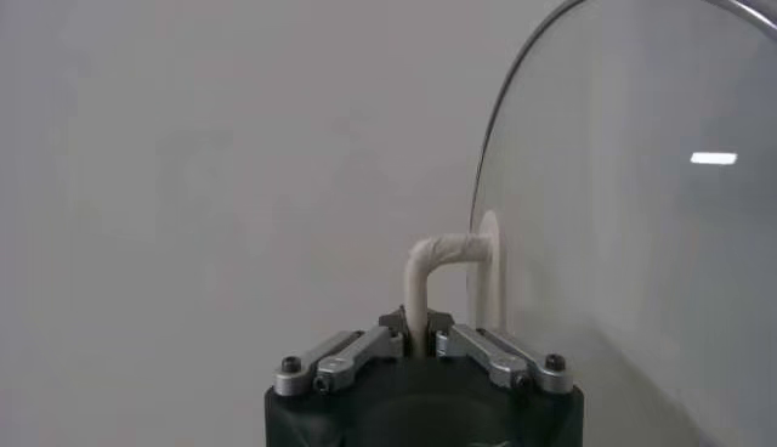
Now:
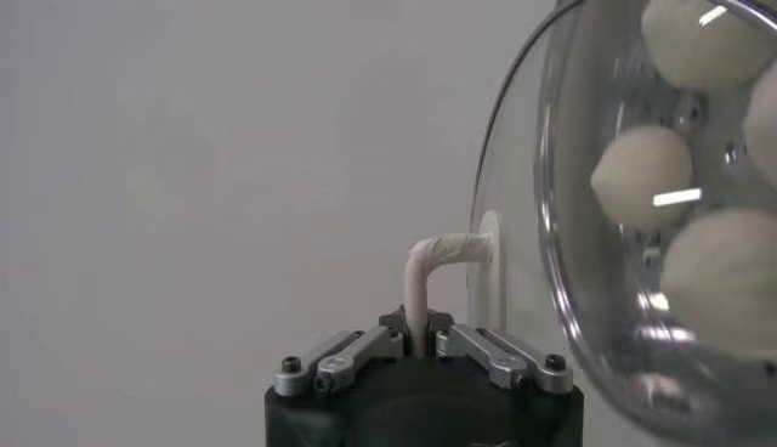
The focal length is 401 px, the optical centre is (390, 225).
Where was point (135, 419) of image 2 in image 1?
[96, 142]
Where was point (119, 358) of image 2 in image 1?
[66, 86]
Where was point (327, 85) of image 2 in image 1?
out of view
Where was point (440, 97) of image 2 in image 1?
out of view
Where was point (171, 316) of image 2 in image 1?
[104, 39]
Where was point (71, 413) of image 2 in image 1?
[39, 141]
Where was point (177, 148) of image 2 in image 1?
out of view
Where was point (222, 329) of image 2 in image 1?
[156, 48]
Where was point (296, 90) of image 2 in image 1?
out of view
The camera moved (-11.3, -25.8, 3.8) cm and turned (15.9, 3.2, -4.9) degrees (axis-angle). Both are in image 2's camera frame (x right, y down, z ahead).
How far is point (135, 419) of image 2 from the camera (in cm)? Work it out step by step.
Same point in image 1: (96, 142)
Lens distortion: small
With the camera's turn undone = (96, 142) rotated by (-15.9, -3.2, 4.9) degrees = (73, 227)
Disparity in y = 227 − 419 = -192 px
Pixels from centre = 227 − 225 = 2 px
Depth = (focal length × move down − pixels from centre × move ahead) / disparity = (401 × (-25.8) − 2 × 3.8) / (-192) = (-10345.8 − 7.6) / (-192) = -10353.4 / (-192) = 53.9 cm
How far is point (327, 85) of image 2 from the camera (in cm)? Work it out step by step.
Same point in image 1: out of view, so can't triangulate
Estimated depth ≈ 58.5 cm
